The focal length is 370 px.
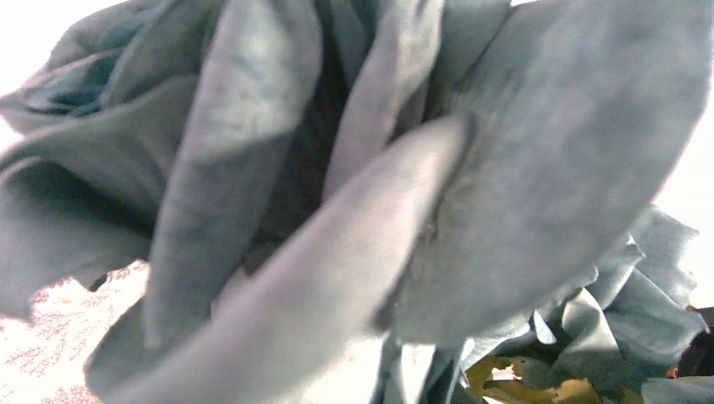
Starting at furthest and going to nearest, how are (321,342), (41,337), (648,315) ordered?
(41,337) > (648,315) > (321,342)

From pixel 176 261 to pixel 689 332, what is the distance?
237mm

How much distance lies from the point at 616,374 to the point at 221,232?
0.728 ft

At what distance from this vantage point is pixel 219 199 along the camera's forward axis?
7.2cm

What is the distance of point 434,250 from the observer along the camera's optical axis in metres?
0.068

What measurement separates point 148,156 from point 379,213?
5.1 centimetres

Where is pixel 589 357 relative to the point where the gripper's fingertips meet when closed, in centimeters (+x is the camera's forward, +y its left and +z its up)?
(9.8, -12.2, -4.9)

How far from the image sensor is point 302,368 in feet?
0.197

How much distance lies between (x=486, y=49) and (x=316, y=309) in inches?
2.25

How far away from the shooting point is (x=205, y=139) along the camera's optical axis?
0.068 m

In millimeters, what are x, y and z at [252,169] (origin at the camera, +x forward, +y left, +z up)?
(72, 21, 6)

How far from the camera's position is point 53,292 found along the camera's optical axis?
0.461 m

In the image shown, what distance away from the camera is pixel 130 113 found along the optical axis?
0.073m

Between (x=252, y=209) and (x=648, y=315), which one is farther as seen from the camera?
(x=648, y=315)

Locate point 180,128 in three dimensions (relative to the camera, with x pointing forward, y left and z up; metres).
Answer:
(0.075, 0.037, 0.015)

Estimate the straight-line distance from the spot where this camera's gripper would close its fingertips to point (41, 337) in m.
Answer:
0.507

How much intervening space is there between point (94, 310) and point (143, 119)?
51.9 centimetres

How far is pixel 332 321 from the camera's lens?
0.061 metres

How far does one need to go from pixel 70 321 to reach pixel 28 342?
0.042 meters

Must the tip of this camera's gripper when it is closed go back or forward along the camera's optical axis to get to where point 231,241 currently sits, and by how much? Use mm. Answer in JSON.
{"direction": "back", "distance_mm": 20}

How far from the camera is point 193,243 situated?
2.83 inches

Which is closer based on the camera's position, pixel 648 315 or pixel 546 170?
pixel 546 170

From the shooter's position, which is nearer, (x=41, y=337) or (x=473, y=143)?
(x=473, y=143)

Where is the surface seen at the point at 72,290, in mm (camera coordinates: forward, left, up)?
(473, 375, -118)

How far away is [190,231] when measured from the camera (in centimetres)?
7.1

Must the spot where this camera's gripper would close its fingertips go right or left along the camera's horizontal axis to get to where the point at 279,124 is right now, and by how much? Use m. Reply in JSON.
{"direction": "left", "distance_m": 0.017}

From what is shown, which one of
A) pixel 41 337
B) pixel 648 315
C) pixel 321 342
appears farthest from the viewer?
pixel 41 337
